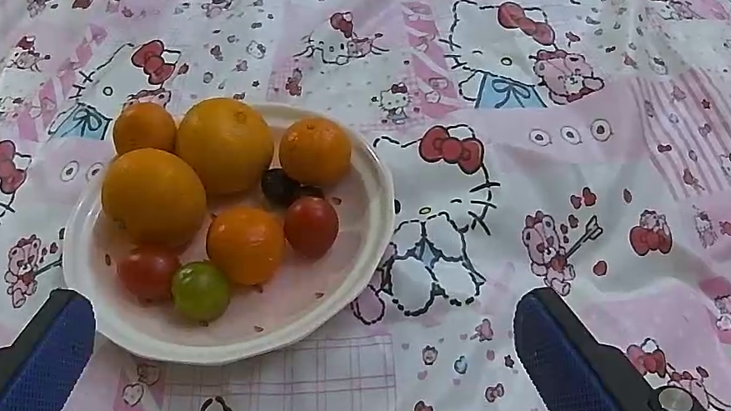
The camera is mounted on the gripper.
Which is farther away in this picture, the white plate or the green tomato?

the white plate

How wide is the green tomato where the fingers would close on it, in mm?

33 millimetres

how far away is the largest at (152, 197) from the white plate at (367, 194)
Report lengths in mm.

122 millimetres

Give the depth of the largest relative to the camera. Report lengths in mm.

275 millimetres

